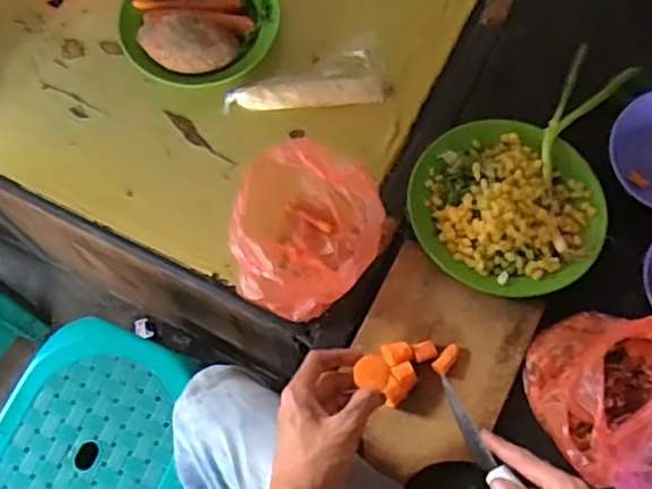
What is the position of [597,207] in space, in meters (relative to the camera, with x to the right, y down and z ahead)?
(0.302, -0.041, 0.756)

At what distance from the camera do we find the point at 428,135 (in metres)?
0.83

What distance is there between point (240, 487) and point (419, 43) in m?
0.62

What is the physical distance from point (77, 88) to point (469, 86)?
51.3cm

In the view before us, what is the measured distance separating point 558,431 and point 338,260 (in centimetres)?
28.7

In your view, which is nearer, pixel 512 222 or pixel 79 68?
pixel 512 222

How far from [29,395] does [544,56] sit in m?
0.79

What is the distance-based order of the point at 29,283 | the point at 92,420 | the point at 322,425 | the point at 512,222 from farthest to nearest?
the point at 29,283 → the point at 92,420 → the point at 512,222 → the point at 322,425

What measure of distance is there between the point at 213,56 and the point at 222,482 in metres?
0.51

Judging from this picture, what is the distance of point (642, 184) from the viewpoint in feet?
2.63

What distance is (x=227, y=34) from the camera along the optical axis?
848mm

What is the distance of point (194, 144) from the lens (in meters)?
0.84

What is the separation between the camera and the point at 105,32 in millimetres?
899

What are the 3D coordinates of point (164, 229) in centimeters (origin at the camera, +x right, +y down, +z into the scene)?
(-19.5, -1.9, 79.0)

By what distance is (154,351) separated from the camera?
2.749ft

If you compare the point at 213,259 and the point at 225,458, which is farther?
the point at 213,259

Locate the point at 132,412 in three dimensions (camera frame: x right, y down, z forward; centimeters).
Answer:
(-23.9, 20.7, 80.4)

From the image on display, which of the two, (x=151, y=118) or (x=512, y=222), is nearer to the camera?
(x=512, y=222)

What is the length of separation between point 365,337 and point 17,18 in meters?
0.66

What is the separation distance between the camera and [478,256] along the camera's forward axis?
0.73 metres

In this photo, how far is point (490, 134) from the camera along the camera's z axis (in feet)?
2.62

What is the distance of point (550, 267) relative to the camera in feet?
2.41

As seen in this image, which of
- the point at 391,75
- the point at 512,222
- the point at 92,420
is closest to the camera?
the point at 512,222
